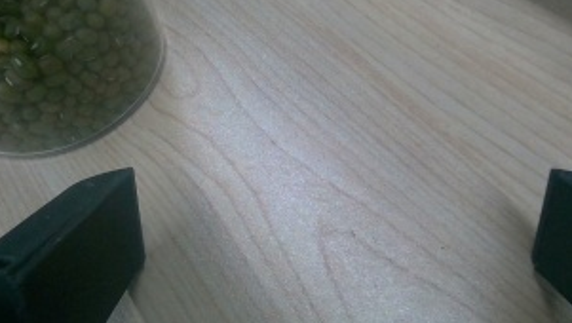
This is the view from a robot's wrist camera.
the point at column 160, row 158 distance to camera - 11.3 centimetres
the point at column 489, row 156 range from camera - 10.9 centimetres
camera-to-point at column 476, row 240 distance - 9.9 centimetres
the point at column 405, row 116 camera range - 11.6 centimetres
